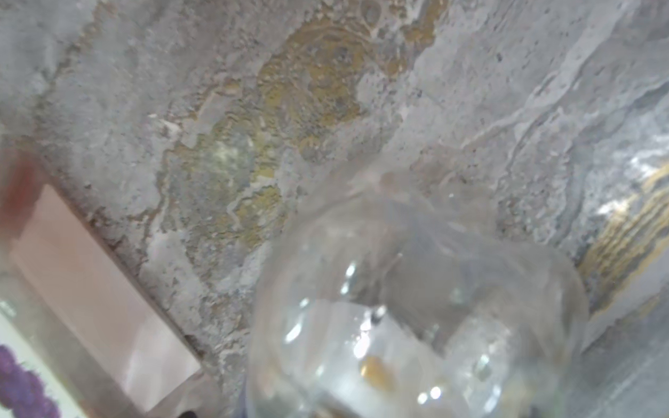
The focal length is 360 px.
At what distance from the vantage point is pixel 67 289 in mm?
168

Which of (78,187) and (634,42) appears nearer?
(634,42)

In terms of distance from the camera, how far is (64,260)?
163 mm

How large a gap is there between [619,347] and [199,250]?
13.5 centimetres

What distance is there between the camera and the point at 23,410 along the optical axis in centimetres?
12.9

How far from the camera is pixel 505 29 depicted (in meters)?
0.082

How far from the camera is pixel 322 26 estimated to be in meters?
0.097

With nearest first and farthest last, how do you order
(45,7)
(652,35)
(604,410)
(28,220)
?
(652,35) < (604,410) < (45,7) < (28,220)

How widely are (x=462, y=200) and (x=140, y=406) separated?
0.176 metres

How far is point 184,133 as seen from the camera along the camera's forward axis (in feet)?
0.401

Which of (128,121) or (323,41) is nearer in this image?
(323,41)

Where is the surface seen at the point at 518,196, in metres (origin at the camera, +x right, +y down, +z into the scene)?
(0.048, -0.003, 0.090)

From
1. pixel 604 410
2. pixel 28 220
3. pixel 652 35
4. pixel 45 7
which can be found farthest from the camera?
pixel 28 220

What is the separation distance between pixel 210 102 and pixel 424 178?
69 mm

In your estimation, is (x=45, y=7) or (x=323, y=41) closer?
(x=323, y=41)

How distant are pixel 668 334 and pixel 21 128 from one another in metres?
0.225

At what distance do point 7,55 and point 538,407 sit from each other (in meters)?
0.205

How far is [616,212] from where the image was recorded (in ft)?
0.272

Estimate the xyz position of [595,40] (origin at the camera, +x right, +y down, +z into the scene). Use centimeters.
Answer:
(5.8, -3.5, 7.6)

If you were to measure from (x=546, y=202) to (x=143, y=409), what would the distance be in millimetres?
193

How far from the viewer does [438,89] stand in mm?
91

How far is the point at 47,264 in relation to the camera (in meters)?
0.168

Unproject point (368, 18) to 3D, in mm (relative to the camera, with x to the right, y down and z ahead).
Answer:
(9, -45, 93)
